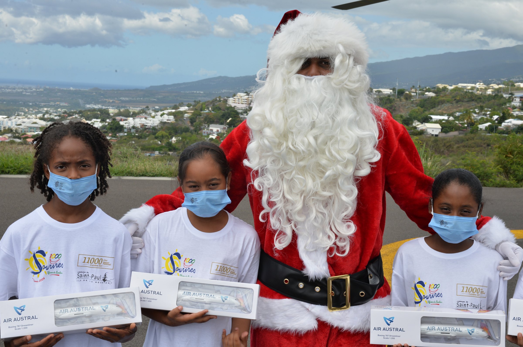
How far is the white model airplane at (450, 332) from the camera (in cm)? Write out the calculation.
Edge pixels: (420, 329), (487, 333)
Real size ≈ 29.7 cm
Apparent size = √((487 - 420)² + (333 - 329)²) = 67 px
Focal length ≈ 450 px
Depth = focal length · real size / apparent size = 450 · 29.7 / 67 = 199.5 cm
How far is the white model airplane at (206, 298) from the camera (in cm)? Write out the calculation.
Edge pixels: (177, 299), (244, 307)
Real size ≈ 30.2 cm
Apparent size = √((244 - 177)² + (307 - 299)²) = 67 px
Depth = focal length · real size / apparent size = 450 · 30.2 / 67 = 202.8 cm
